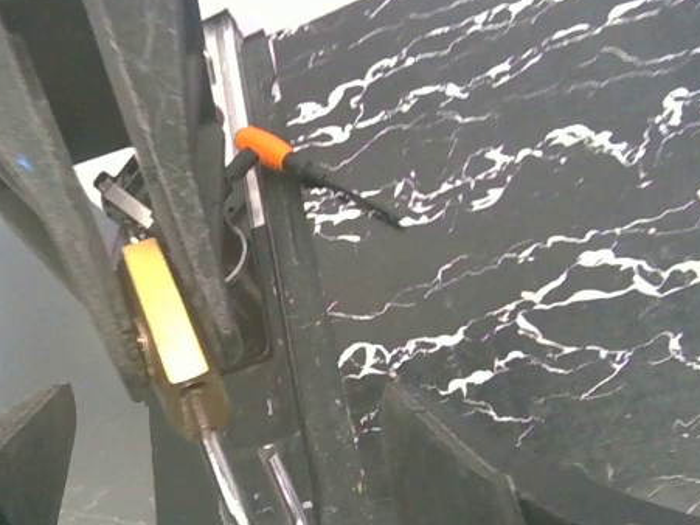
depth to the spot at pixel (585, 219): 495 millimeters
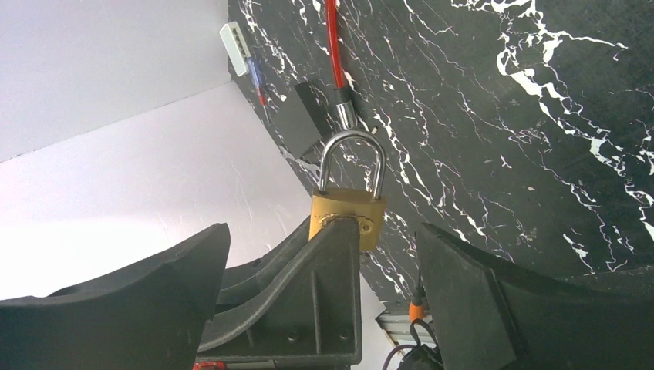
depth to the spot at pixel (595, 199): 282 millimeters
